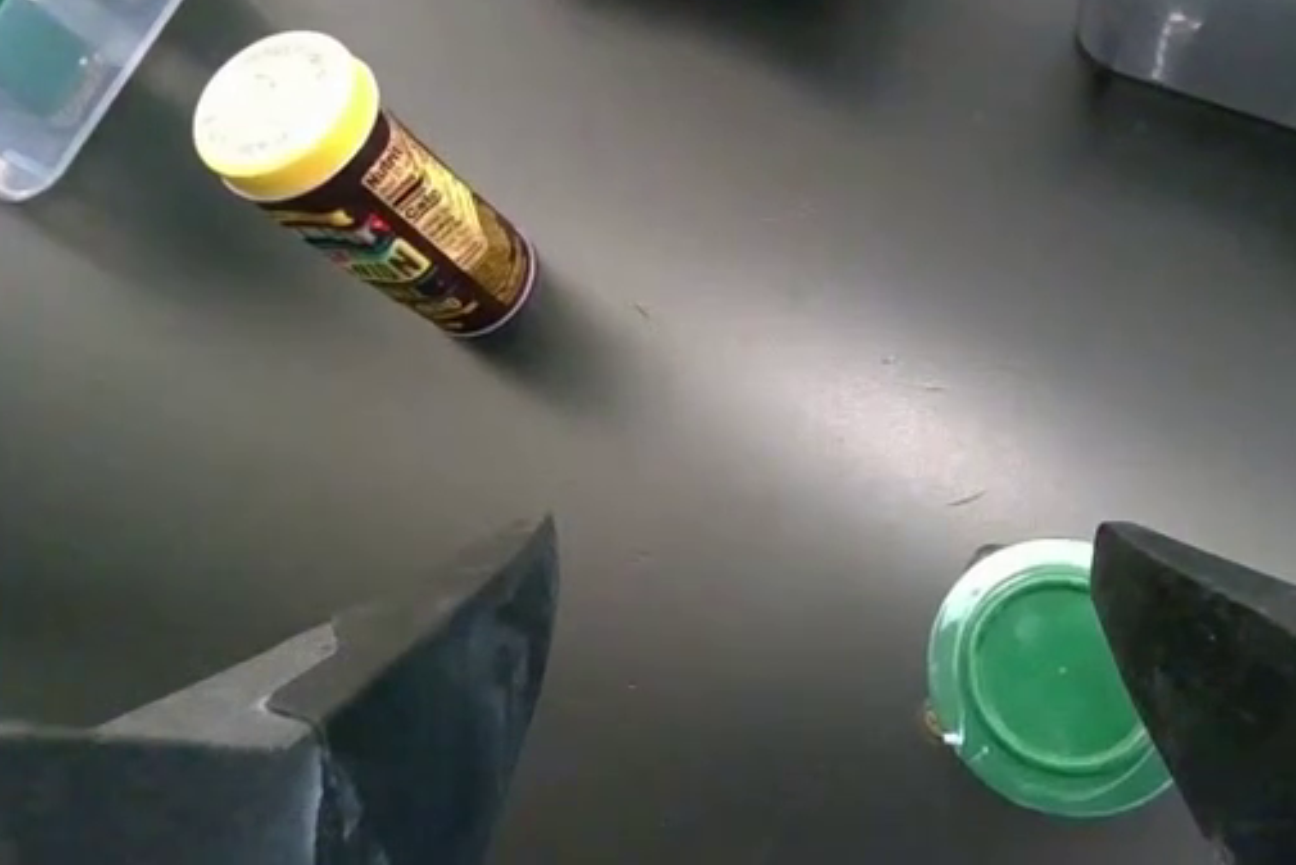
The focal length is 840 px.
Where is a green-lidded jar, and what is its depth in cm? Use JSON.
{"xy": [1045, 689], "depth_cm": 13.7}
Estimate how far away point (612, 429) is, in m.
0.296
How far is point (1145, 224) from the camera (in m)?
0.271
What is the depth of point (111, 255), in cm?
39.2
